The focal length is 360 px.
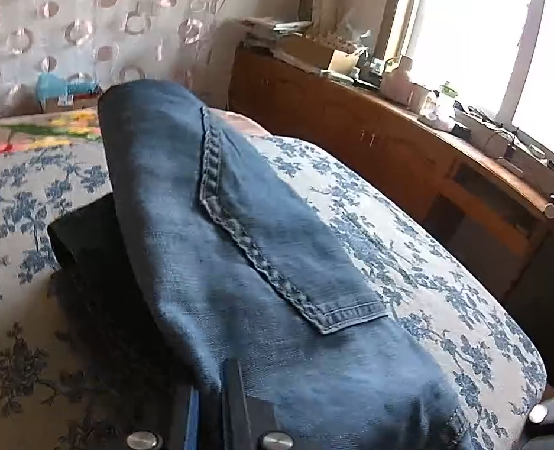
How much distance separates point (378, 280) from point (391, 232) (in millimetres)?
104

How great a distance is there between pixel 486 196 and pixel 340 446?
1329mm

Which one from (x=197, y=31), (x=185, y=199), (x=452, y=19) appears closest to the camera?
(x=185, y=199)

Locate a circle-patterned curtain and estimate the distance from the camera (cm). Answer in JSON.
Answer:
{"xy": [13, 3], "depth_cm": 119.5}

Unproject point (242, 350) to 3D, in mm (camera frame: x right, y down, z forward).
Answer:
(-13, 48, 135)

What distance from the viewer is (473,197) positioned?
47.63 inches

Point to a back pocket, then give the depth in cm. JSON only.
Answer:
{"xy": [267, 240], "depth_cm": 17.9}

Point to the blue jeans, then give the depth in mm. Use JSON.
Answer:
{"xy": [249, 264], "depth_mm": 165}

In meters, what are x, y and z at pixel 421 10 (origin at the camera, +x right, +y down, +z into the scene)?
(0.846, -1.205, 1.665)

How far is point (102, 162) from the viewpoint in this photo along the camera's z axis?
1.144ft

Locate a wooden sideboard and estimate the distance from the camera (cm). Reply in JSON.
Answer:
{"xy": [397, 139], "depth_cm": 142.3}

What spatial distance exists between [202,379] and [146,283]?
1.78 inches

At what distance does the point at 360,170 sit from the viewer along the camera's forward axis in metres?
1.59

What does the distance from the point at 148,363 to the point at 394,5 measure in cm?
209.9

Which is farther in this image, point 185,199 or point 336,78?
point 336,78

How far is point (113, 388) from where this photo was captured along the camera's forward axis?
6.35 inches

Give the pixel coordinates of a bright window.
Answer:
[533,21]

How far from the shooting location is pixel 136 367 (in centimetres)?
17.5

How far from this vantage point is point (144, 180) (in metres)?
0.16

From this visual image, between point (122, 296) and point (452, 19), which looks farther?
point (452, 19)

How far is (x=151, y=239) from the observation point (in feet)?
0.48

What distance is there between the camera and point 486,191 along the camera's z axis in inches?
47.07
